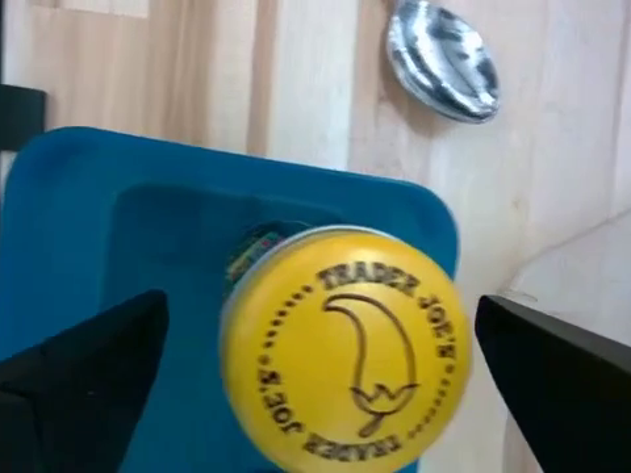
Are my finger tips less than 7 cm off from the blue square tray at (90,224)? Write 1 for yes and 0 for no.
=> 0
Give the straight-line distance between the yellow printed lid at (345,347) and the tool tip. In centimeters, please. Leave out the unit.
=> 3.4
